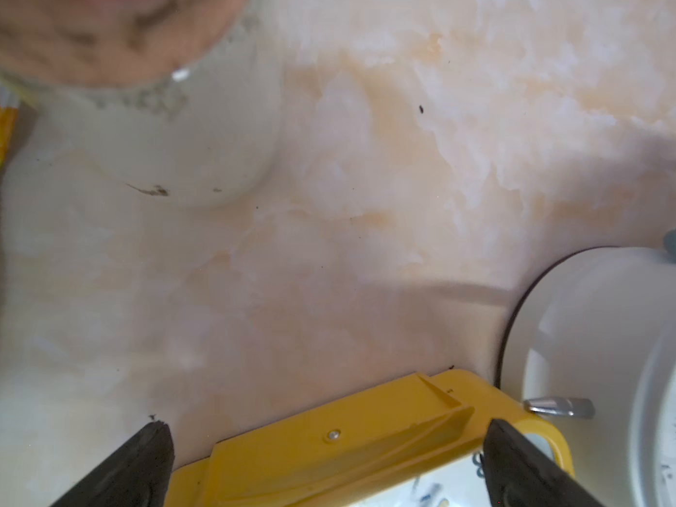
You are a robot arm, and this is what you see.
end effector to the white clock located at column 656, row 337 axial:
2 cm
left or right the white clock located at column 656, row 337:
right
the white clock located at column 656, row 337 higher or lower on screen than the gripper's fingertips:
higher
